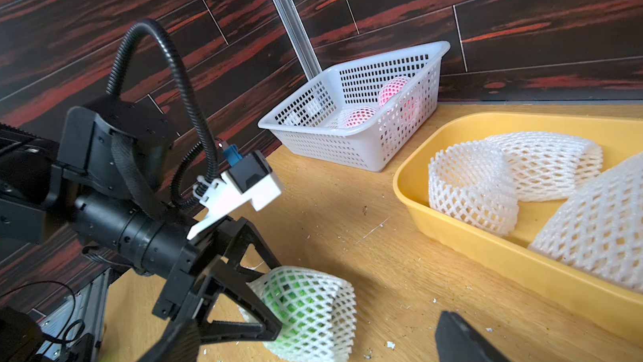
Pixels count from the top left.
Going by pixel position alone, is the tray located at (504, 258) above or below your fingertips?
above
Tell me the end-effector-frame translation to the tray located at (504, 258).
right 6.0in, then down 2.4in, then forward 4.0in
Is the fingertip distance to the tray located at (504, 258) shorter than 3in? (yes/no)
no
